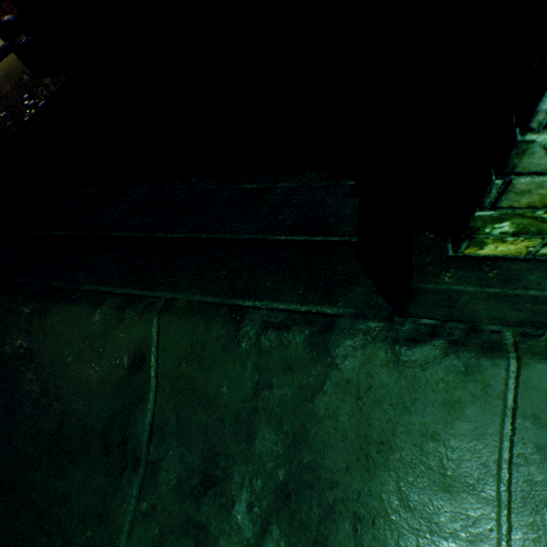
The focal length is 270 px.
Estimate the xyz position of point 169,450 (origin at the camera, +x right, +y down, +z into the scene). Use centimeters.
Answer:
(-42, 73, 112)

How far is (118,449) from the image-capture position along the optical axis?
119cm

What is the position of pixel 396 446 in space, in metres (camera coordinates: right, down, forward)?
(0.40, 0.57, 0.90)

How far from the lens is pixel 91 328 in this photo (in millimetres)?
1265

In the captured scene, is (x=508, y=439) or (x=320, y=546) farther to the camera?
(x=320, y=546)

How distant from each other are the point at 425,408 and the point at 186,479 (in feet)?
3.07

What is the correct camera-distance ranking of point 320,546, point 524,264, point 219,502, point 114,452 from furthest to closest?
1. point 114,452
2. point 219,502
3. point 320,546
4. point 524,264

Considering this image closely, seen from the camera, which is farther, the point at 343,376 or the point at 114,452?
the point at 114,452

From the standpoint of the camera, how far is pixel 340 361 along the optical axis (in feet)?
3.09

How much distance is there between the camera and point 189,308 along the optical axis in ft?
3.74

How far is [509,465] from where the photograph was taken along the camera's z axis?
0.81 meters

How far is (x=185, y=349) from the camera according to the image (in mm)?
1121

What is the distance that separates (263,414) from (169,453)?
446 mm

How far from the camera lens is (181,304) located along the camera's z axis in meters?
1.16

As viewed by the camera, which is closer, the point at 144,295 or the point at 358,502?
the point at 358,502

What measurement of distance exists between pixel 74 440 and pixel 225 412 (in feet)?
2.56

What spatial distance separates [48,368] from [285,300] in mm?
1251

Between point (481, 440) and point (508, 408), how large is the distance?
13 centimetres

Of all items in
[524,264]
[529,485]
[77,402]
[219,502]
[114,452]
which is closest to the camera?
[524,264]

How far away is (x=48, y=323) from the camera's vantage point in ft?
4.42

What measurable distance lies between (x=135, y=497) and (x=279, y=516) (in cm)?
60

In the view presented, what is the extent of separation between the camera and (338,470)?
94 centimetres

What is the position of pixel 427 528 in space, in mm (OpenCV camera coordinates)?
(477, 789, 846)
